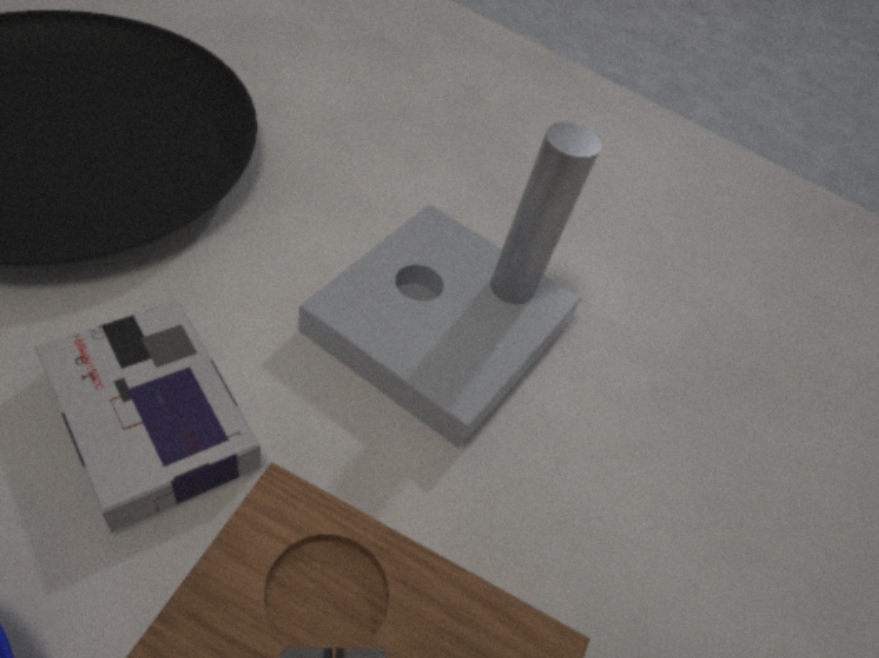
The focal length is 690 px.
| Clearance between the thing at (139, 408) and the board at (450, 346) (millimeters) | 38 |
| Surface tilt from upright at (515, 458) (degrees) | 90 |
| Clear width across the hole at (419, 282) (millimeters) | 19 |
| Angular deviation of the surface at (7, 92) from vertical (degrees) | 90 |
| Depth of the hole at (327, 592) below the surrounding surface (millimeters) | 5 |
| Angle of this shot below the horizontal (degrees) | 48 |
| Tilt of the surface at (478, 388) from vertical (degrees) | 90 |
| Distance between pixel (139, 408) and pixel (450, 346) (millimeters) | 108 |
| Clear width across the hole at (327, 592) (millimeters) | 33 |
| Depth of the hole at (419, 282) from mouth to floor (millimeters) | 11 |
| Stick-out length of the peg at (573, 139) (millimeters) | 68 |
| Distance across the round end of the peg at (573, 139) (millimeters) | 18 |
